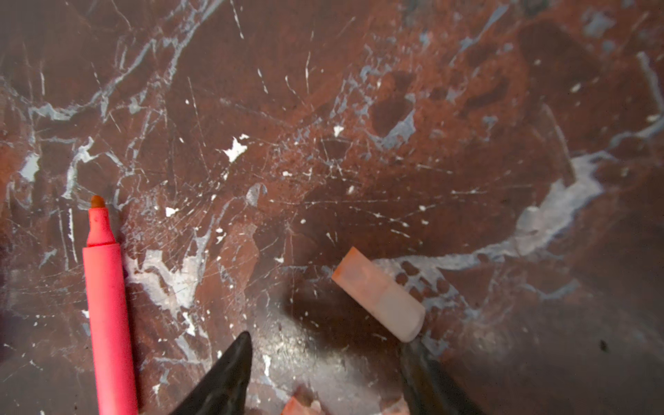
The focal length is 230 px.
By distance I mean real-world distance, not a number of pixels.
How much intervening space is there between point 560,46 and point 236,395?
0.515 feet

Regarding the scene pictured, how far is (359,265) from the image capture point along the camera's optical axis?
3.90 inches

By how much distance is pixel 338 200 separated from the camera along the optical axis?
103mm

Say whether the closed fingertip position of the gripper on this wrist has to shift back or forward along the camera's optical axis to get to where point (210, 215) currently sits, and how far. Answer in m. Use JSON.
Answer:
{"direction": "forward", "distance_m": 0.026}

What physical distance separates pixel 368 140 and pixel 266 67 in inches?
2.30

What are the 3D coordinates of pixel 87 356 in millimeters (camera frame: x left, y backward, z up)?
(150, -148, -88)

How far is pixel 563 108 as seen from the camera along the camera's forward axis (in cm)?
8.2

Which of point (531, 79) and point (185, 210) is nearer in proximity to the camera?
point (531, 79)

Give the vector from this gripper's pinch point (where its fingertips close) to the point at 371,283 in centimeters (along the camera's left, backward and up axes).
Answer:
(-2.1, -0.3, 2.1)

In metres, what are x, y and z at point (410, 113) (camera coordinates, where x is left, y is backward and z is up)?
(-0.035, -0.094, 0.036)

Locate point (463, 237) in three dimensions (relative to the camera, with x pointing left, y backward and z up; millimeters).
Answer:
(-55, -91, -10)

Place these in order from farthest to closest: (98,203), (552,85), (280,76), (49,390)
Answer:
(49,390)
(98,203)
(280,76)
(552,85)

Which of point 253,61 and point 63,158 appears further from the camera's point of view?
point 63,158

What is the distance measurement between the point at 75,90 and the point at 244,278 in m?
0.15

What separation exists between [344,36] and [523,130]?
3.07 inches

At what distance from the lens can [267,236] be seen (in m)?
0.11

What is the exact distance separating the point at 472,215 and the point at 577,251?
3.5cm

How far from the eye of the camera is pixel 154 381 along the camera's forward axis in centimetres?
13.5

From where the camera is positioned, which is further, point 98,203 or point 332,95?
point 98,203

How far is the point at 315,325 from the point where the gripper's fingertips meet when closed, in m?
0.01

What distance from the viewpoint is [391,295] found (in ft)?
0.32

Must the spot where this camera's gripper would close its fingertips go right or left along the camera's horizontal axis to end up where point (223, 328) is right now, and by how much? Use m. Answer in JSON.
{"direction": "left", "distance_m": 0.050}

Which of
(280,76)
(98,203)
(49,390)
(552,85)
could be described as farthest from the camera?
(49,390)

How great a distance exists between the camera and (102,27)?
135 mm

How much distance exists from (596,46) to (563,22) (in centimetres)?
1.3

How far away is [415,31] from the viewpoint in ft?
0.30

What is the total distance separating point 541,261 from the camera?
8.5 cm
